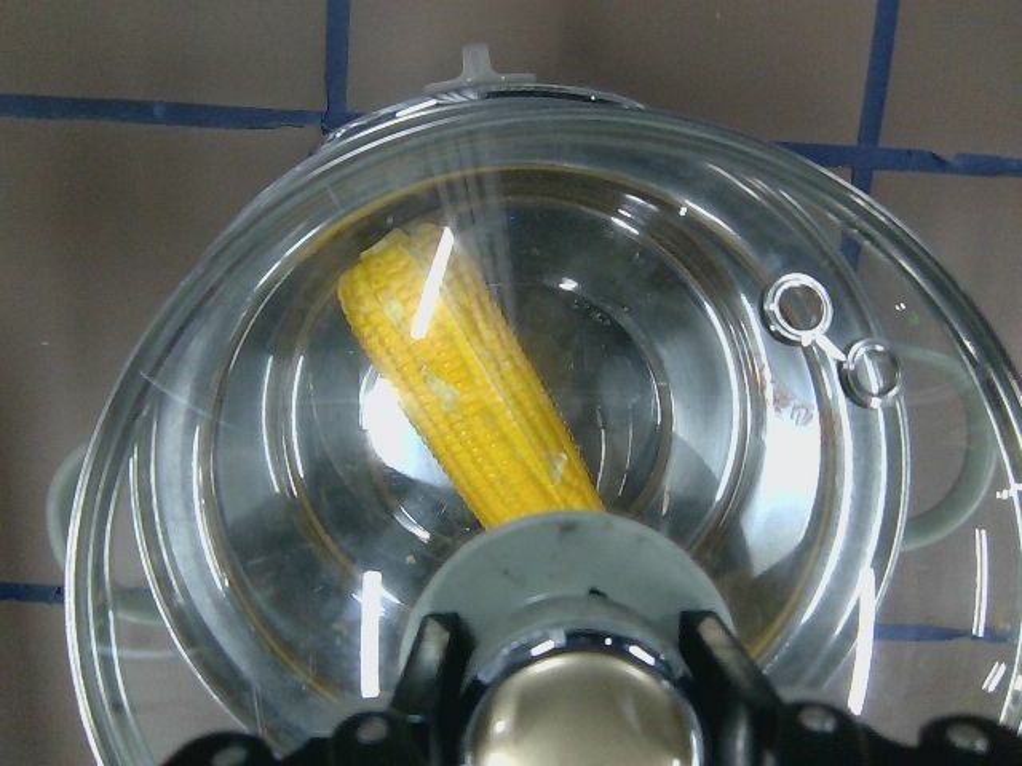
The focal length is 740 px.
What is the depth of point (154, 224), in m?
0.341
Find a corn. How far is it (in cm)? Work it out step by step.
Location: (427, 323)
Edge pixels: (409, 419), (524, 354)
Apparent size = sqrt((524 - 409)^2 + (419 - 354)^2) = 132 px
Physical size: about 4.9 cm
Distance = focal length * physical size / apparent size = 740 * 4.9 / 132 = 27.5 cm
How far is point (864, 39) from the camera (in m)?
0.329
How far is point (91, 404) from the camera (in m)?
0.358
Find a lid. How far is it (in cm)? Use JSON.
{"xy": [519, 299], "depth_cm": 27.4}
